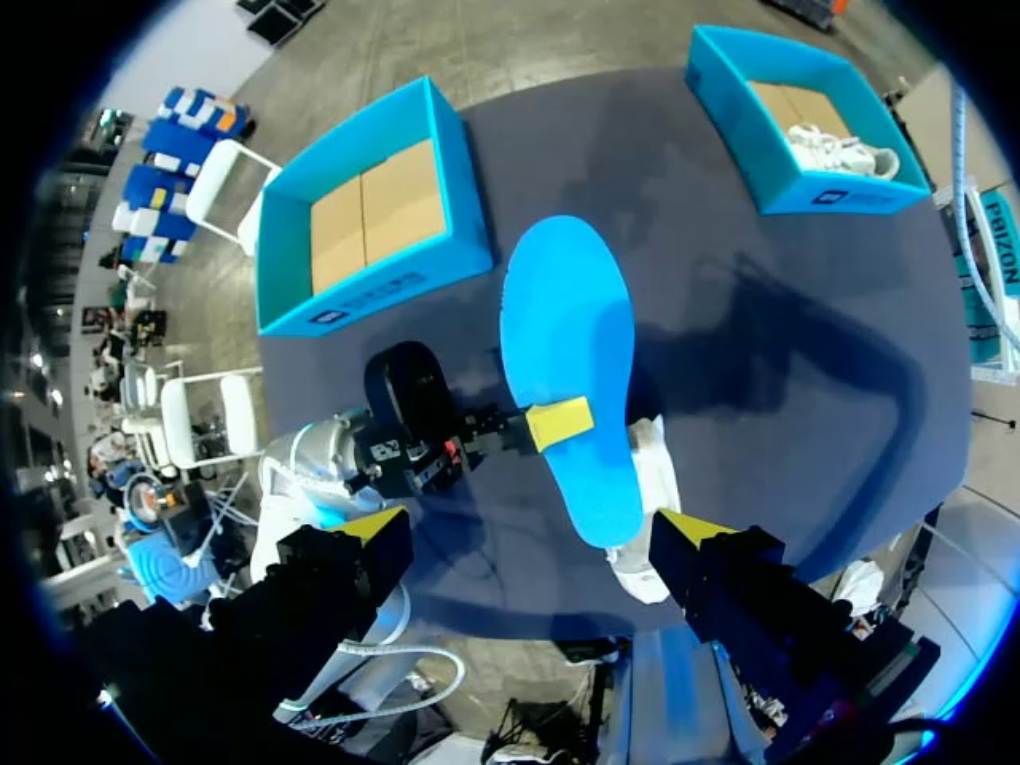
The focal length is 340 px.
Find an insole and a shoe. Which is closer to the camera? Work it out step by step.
Insole: at (571, 367), depth ≈ 21.4 cm
Shoe: at (652, 472), depth ≈ 37.2 cm
Compare the depths: 21.4 < 37.2
Closer to the camera: insole
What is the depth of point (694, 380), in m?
0.41
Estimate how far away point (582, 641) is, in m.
0.93
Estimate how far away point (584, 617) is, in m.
0.48
